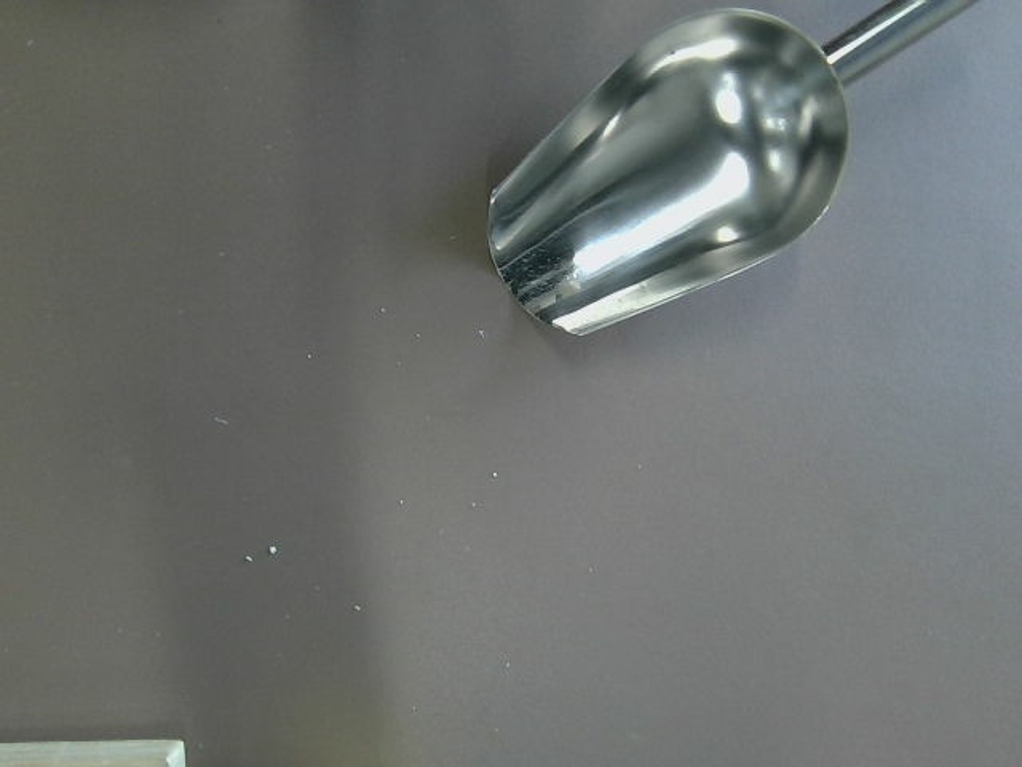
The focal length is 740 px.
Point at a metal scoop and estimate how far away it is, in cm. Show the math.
Pixel: (671, 170)
Endpoints: (648, 43), (812, 224)
Apparent size = √((812 − 648)² + (224 − 43)²) = 244 px
Actual size ≈ 9.8 cm
Distance = focal length × actual size / apparent size = 740 × 9.8 / 244 = 29.7 cm
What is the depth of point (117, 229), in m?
0.31
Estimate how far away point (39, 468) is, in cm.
31.6
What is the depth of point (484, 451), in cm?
32.9
